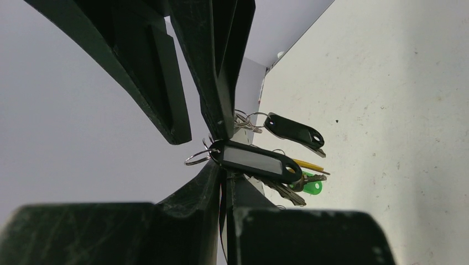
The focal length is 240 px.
1. Is the sign of range_to(the dark-tagged key @ (287,129)) minus range_to(the black tag @ (254,161)) positive or negative?
positive
2. If the two objects were actually the same size, which would look smaller in the image, the dark-tagged key @ (287,129) or the black tag @ (254,161)?
the dark-tagged key
